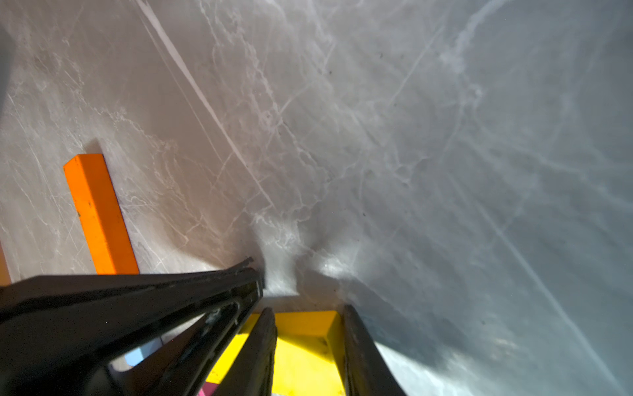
> how far is the surface at column 248, row 377 from the yellow block at pixel column 308, row 342 in real life
I need it in inches.
1.3 inches
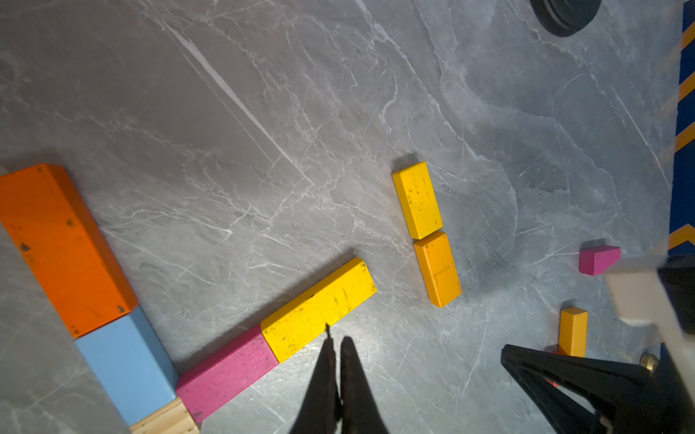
> how far is the yellow brick at pixel column 319, row 308 from the surface at column 535, row 416 in real life
I need it in inches.
13.3 inches
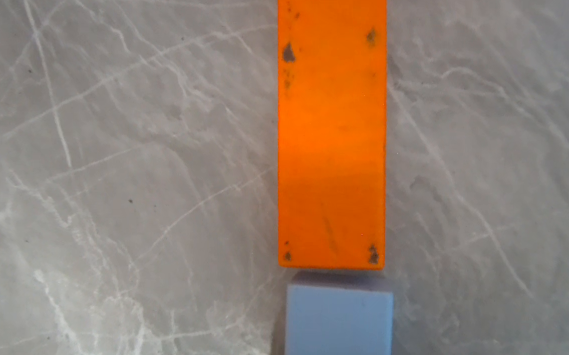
> how far is the orange block at pixel column 331, row 94 from the light blue block at pixel column 338, row 329 in real life
I need it in inches.
2.3 inches
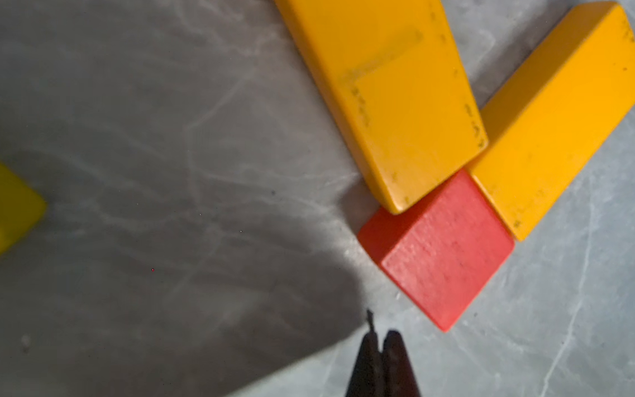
> how far is the red cube at pixel column 440, row 250 from the shorter amber block at pixel column 563, row 111 in real life
I need it in inches.
1.9 inches
